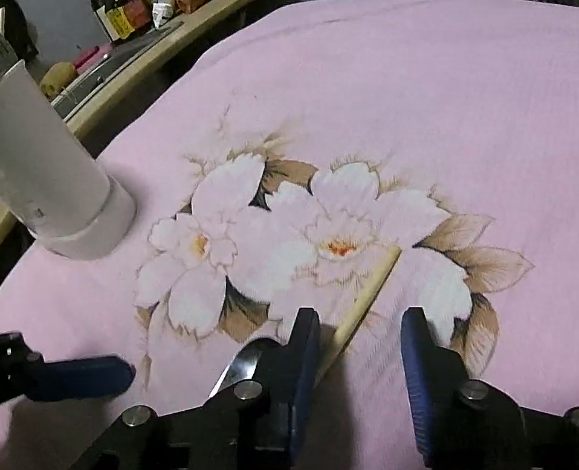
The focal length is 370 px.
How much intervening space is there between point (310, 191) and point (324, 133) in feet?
0.149

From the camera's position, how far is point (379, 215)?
0.154 meters

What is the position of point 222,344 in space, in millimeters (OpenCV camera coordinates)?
(-27, 42, 140)

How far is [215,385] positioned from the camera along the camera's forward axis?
5.07 inches

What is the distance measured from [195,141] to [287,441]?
226mm

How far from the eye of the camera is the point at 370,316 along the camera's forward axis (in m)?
0.128

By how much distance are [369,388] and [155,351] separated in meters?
0.094

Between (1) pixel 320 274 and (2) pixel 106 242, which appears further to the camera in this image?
(2) pixel 106 242

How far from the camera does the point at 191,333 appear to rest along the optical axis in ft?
0.490

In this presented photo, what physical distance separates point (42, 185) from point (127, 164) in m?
0.103

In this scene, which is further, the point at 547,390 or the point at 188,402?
the point at 188,402

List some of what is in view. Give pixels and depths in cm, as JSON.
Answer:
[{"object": "white utensil holder", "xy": [39, 173], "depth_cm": 18.2}, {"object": "loose chopstick", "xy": [367, 297], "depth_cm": 13.3}]

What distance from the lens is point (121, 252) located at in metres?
0.216

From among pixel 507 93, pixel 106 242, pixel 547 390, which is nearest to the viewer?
pixel 547 390

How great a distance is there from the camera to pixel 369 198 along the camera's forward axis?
162 millimetres

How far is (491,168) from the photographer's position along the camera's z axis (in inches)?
5.77

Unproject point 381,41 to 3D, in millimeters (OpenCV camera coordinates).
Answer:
(64, -146, 247)

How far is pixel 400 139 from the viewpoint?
17.8cm
